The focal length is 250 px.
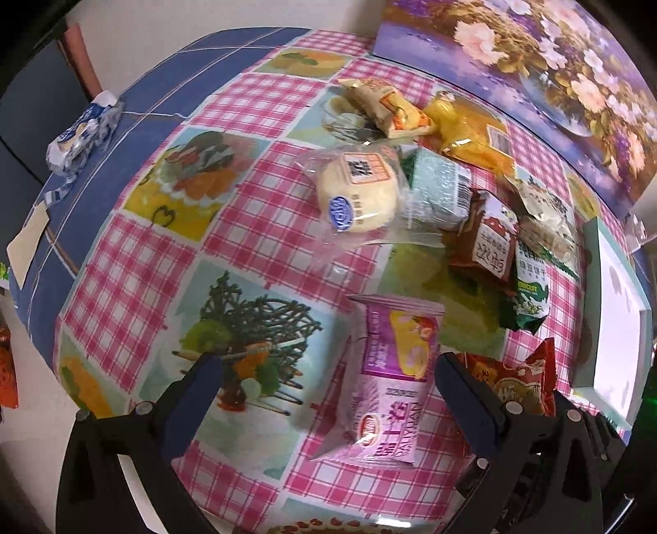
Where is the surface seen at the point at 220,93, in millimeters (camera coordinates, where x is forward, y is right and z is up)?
(230, -135, 237)

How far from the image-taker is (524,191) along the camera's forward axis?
0.595 ft

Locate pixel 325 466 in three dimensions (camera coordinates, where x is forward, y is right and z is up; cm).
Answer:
(12.5, -0.1, -11.4)

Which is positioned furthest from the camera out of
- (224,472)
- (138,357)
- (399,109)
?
(399,109)

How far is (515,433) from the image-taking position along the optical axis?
0.049 metres

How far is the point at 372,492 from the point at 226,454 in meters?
0.097

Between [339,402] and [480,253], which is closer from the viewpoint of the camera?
[339,402]

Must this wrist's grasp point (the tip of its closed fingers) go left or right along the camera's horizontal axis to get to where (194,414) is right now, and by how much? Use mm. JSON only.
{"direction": "left", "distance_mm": 48}

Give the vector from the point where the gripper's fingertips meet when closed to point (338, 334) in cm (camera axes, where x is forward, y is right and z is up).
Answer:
(2.4, 0.7, 0.2)

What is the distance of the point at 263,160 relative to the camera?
0.194m

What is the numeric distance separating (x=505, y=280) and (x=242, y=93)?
33.4 centimetres

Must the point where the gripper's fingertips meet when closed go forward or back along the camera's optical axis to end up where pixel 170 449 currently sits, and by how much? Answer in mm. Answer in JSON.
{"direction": "back", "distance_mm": 77}

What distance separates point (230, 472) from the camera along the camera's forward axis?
0.393 ft

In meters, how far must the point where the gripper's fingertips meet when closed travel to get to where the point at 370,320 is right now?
0.027

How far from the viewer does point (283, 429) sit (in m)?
0.134

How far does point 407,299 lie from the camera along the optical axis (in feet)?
0.472

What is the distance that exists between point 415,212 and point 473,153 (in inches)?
3.67

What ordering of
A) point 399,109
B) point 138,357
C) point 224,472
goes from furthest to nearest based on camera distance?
1. point 399,109
2. point 138,357
3. point 224,472

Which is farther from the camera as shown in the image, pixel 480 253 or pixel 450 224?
pixel 450 224

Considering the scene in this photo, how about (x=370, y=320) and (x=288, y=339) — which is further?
(x=288, y=339)

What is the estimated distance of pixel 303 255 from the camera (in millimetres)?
170

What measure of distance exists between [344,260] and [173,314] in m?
0.126

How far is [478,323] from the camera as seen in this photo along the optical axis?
16.1 cm

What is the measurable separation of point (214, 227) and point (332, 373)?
0.438 feet

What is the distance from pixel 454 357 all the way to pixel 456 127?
0.635ft

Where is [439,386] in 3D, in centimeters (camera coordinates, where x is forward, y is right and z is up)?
(9.6, 4.9, -4.6)

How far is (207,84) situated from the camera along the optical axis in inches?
9.42
